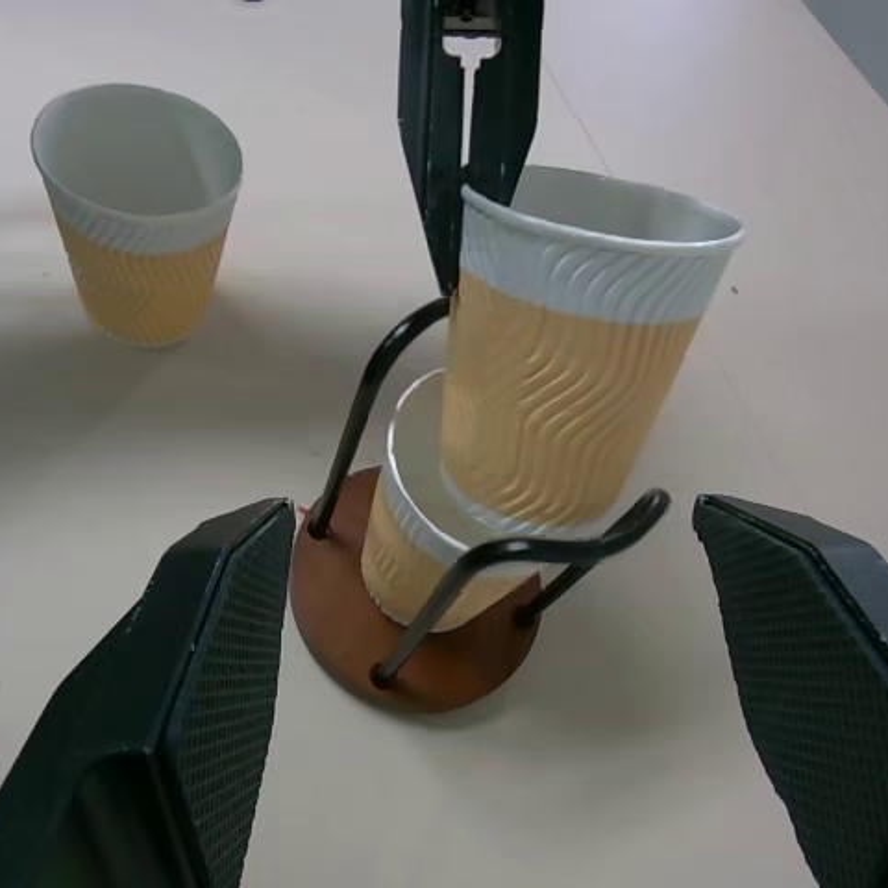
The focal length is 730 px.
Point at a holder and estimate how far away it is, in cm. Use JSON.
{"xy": [400, 666], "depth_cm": 26.3}
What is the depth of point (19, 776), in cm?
5.8
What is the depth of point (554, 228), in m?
0.153
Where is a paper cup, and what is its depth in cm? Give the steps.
Position in the image: (141, 167)
Edges: (114, 85), (194, 326)
Span in the image = √((194 − 114)² + (326 − 85)²) = 254 px
Actual span ≈ 9.8 cm
Distance from the camera = focal length × actual span / span in the image = 730 × 9.8 / 254 = 28.2 cm
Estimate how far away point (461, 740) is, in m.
0.282
